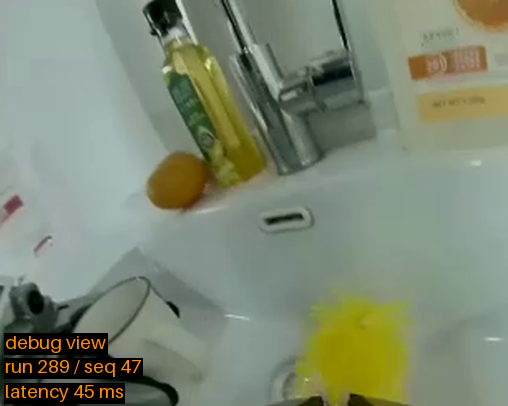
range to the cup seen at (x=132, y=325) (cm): 14.7
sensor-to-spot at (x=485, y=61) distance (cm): 9.2
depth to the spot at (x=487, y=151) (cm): 10.6
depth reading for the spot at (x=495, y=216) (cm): 10.0
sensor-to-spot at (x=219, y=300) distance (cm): 32.6
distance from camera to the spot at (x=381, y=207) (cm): 15.0
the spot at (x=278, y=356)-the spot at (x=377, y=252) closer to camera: spot at (x=377, y=252)
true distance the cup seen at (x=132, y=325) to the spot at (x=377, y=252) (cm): 17.0
